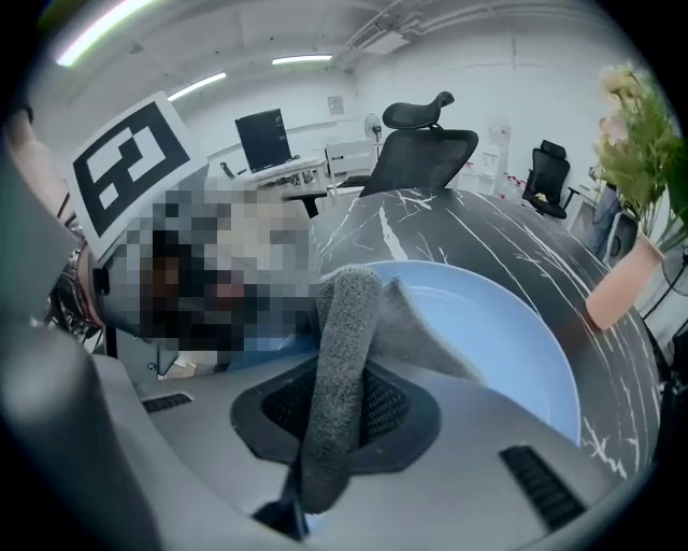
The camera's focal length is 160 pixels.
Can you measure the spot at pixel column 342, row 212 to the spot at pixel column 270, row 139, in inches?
54.9 in.
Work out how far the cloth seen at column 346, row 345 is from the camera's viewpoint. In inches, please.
3.1 in.
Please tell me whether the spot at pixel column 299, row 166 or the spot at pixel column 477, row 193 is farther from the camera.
The spot at pixel column 299, row 166.
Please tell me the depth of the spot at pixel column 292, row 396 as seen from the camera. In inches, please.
2.6 in.
